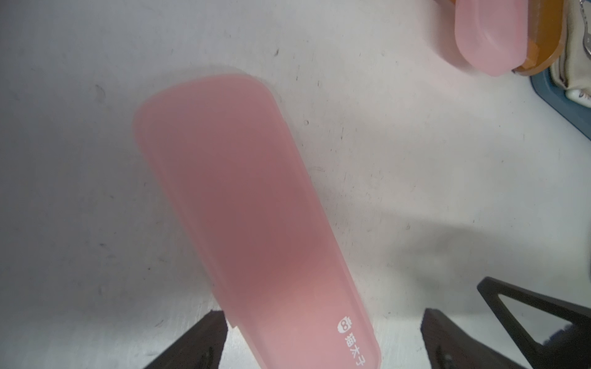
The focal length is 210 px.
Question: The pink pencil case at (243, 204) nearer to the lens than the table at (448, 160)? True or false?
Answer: True

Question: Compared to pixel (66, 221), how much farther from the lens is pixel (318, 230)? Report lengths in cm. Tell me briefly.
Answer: About 4.4 centimetres.

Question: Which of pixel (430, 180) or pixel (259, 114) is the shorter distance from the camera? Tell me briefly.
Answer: Looks like pixel (259, 114).

